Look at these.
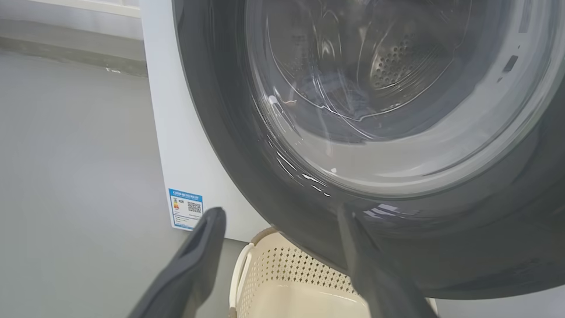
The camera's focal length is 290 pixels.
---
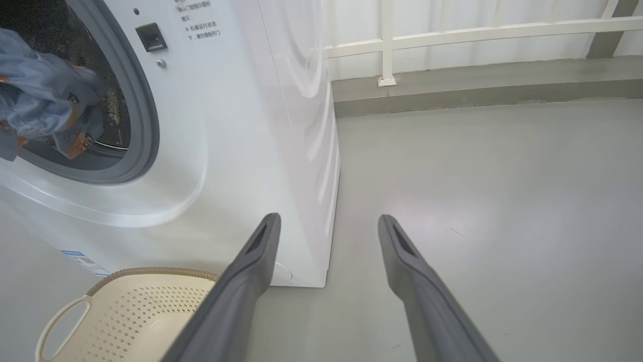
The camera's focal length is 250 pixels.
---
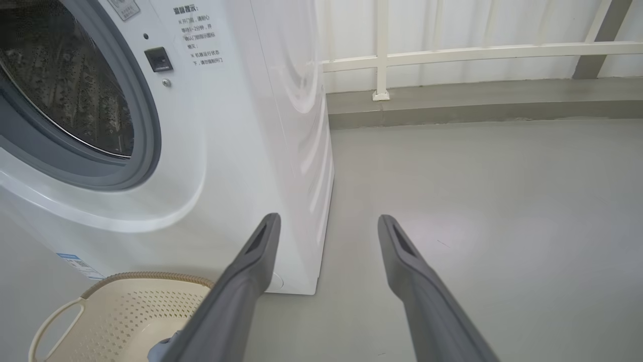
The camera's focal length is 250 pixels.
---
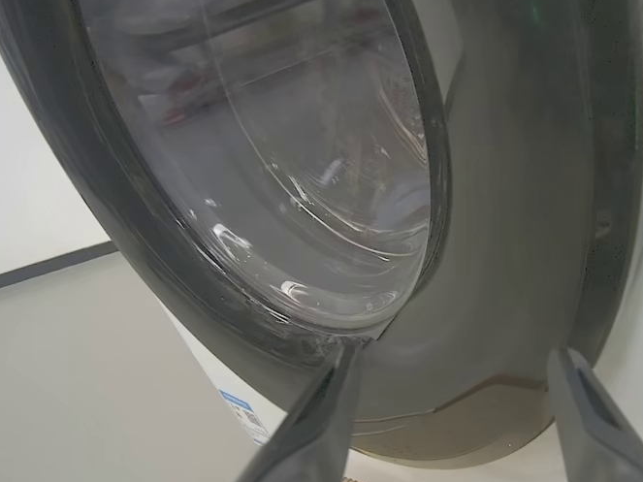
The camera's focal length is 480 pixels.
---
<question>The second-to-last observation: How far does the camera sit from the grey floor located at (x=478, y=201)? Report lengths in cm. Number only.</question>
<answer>61.8</answer>
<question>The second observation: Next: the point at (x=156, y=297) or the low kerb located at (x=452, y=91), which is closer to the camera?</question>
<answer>point at (x=156, y=297)</answer>
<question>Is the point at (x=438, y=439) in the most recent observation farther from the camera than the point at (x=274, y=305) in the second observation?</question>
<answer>No.</answer>
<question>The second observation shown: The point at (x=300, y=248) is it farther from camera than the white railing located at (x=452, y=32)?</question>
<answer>No.</answer>
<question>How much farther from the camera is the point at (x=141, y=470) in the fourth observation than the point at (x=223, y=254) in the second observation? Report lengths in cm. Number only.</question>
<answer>31.8</answer>
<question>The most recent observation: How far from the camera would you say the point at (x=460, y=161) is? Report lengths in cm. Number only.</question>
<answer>13.8</answer>
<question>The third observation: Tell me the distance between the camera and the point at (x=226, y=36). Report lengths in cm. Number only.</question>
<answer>20.2</answer>
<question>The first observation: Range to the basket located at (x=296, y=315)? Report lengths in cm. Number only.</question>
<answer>51.1</answer>
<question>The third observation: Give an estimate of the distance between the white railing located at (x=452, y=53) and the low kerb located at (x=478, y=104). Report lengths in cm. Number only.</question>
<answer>20.8</answer>
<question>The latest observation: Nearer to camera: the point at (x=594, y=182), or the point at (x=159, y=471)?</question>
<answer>point at (x=594, y=182)</answer>
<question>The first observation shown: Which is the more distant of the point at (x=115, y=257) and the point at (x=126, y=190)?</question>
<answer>point at (x=126, y=190)</answer>
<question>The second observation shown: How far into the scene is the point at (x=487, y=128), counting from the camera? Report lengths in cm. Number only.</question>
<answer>78.8</answer>
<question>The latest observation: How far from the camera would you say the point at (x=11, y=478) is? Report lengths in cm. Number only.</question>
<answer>80.7</answer>
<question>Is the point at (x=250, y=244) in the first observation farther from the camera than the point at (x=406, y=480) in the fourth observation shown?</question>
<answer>Yes.</answer>
